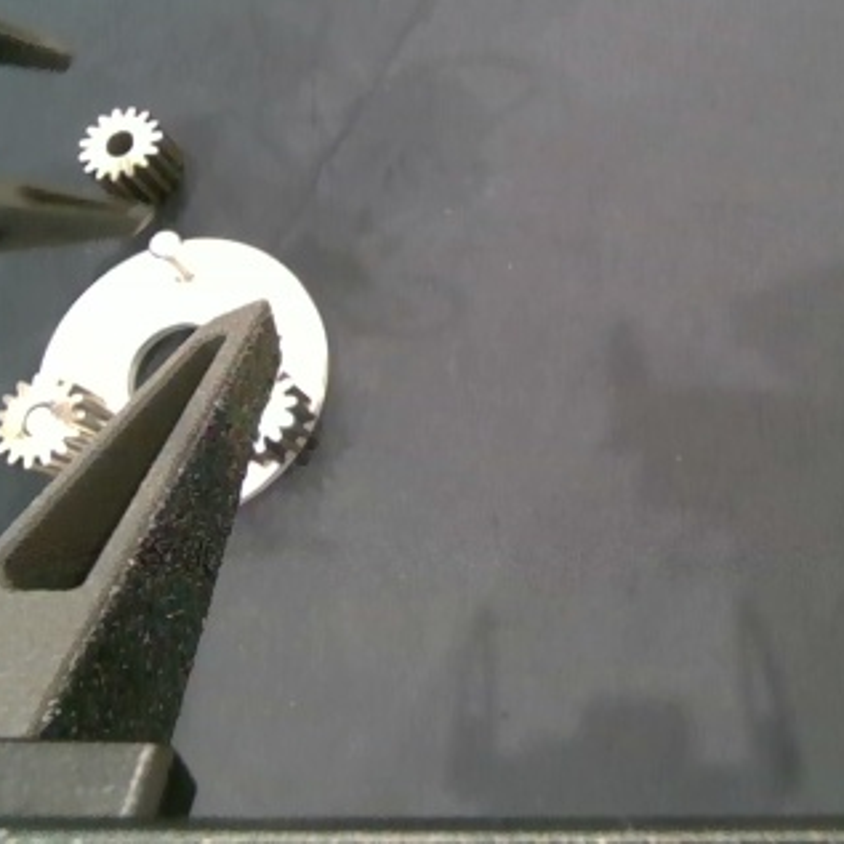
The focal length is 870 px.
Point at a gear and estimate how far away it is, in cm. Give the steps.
Pixel: (131, 155)
Opposite edges: (96, 121), (169, 195)
Span in the image = sqrt((169 - 96)^2 + (195 - 121)^2) = 104 px
Real span ≈ 5.0 cm
Distance from the camera = focal length * real span / span in the image = 870 * 5.0 / 104 = 41.8 cm
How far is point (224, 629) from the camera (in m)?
0.369
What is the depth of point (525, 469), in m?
0.379
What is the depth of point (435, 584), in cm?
36.7
